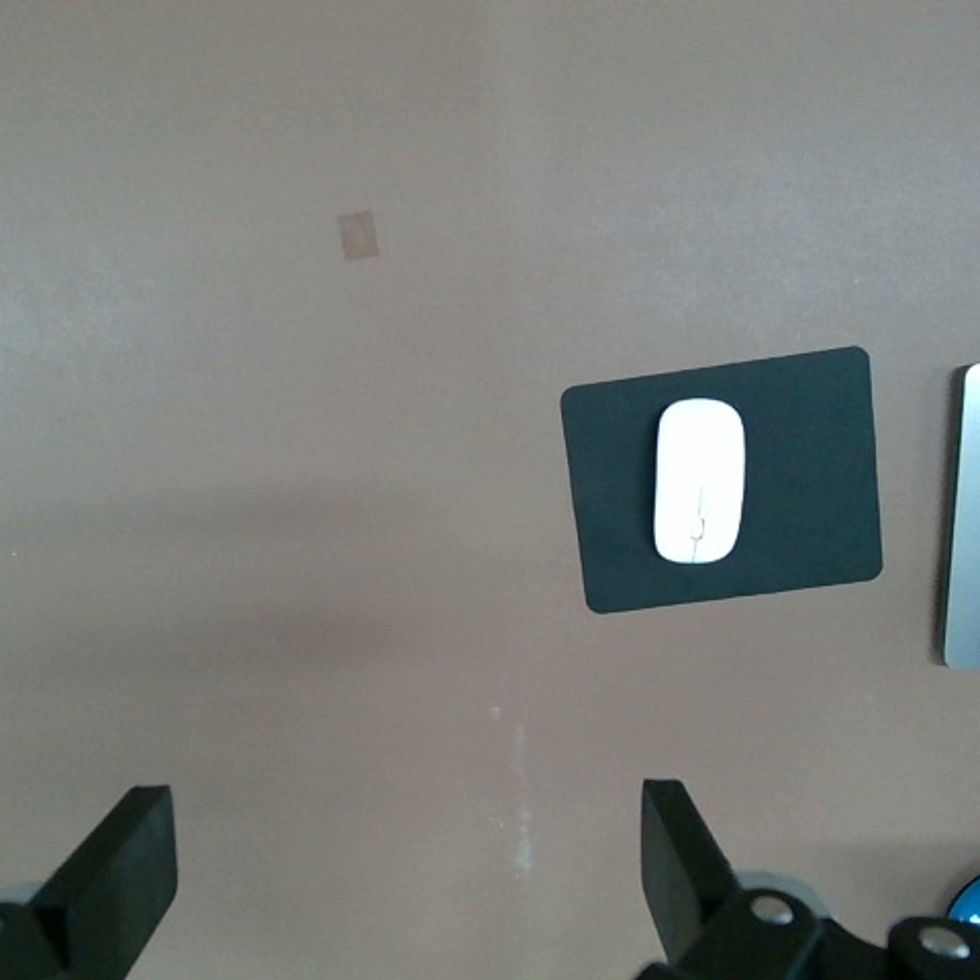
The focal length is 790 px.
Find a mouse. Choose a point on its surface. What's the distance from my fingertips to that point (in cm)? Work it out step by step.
Where the fingertips would meet: pixel (412, 798), depth ~ 16.4 cm
Mouse: pixel (703, 433), depth ~ 52.0 cm
Forward = object depth - fingertip depth = 52.0 - 16.4 = 35.6 cm
Right of the fingertips ~ 16.9 cm
Down from the fingertips ~ -10.5 cm
Straight-line distance = sqrt(forward**2 + right**2 + down**2) = sqrt(35.6**2 + 16.9**2 + (-10.5)**2) = 40.8 cm
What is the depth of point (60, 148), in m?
0.534
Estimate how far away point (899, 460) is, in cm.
53.5
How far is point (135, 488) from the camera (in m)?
0.572
